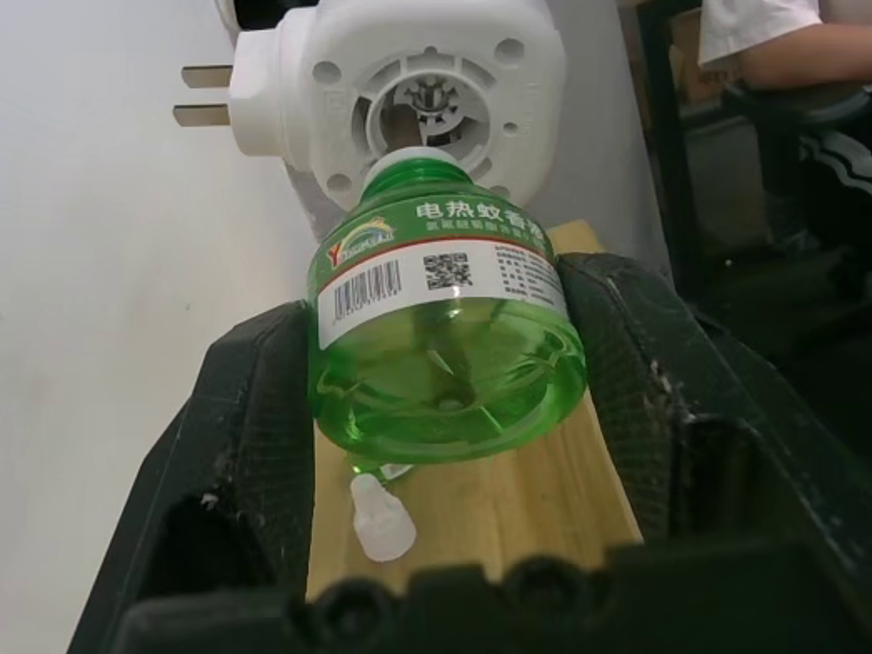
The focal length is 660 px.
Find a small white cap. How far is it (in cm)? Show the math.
Position in the image: (377, 519)
Edges: (360, 474), (398, 557)
Apparent span = sqrt((398 - 360)^2 + (557 - 474)^2) = 91 px
True span: about 4.6 cm
Depth = focal length * true span / apparent span = 660 * 4.6 / 91 = 33.4 cm
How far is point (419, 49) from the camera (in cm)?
12.5
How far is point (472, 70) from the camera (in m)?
0.131
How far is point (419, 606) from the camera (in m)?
0.056
